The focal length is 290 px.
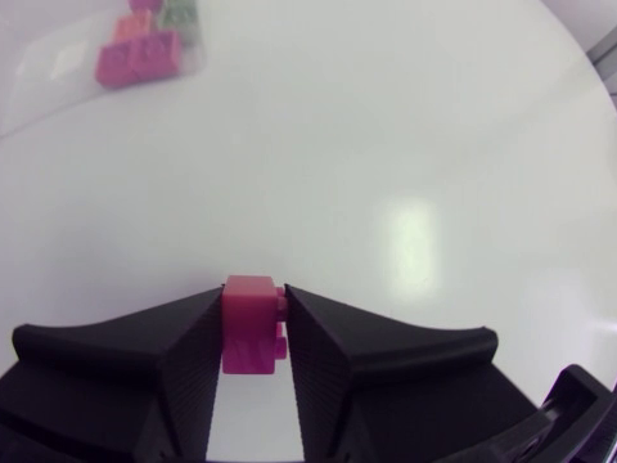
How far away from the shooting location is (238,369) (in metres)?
0.094

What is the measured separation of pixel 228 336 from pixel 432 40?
0.962ft

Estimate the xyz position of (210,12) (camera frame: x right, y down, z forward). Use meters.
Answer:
(-0.078, -0.193, 0.193)

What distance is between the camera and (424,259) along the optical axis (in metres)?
0.186

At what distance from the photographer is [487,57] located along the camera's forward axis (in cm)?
23.0

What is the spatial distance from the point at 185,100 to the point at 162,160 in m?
0.048

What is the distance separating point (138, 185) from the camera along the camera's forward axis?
0.545 ft

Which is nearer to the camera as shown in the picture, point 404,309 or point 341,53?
point 404,309

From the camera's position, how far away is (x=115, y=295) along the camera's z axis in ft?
0.507

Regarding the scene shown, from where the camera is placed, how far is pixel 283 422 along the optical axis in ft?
0.523

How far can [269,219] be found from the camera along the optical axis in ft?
0.575

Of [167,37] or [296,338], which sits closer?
[296,338]

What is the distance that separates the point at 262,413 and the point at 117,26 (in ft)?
1.011

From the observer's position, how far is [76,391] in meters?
0.031

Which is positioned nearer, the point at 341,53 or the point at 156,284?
the point at 156,284

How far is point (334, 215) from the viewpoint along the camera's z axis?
7.14 inches

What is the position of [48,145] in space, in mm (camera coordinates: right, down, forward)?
(-207, -68, 158)

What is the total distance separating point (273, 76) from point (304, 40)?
0.048 m

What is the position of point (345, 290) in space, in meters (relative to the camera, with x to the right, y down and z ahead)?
(0.023, 0.036, 0.176)

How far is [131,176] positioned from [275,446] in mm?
207

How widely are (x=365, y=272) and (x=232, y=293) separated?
106 millimetres
